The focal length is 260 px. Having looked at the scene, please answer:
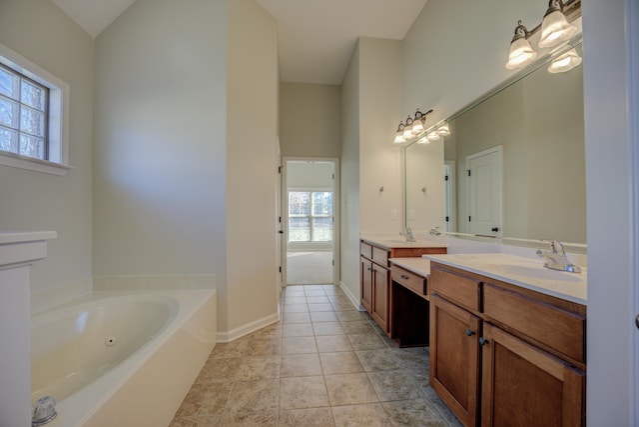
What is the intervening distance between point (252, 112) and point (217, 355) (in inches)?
82.7

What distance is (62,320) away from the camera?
1.71 metres

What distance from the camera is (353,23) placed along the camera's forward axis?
286 cm

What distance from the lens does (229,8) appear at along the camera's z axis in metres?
2.33

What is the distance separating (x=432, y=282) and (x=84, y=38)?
327cm

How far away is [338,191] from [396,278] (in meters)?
2.15

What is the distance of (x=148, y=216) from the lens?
229 centimetres

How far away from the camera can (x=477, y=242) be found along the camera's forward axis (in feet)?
6.34

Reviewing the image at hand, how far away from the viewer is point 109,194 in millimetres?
2275

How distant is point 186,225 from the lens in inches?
90.9

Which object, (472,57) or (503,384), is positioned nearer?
(503,384)

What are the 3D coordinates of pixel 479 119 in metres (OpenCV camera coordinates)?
(1.15, -0.67, 1.89)

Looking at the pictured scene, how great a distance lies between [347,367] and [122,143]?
2591mm

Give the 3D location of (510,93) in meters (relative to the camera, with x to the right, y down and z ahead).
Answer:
(1.18, -0.74, 1.63)

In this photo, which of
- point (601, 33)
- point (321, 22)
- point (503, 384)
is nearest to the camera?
point (601, 33)

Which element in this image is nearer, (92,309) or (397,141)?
(92,309)

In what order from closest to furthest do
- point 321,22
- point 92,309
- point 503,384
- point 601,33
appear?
point 601,33, point 503,384, point 92,309, point 321,22

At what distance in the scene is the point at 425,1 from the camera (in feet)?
8.44

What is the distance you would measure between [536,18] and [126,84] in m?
2.98

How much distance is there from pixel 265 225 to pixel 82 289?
1.56 metres

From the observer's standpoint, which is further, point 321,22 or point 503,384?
point 321,22

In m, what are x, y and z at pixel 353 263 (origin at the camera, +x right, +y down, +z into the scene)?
(0.43, 0.62, 3.30)

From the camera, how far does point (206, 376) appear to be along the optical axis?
5.87 ft
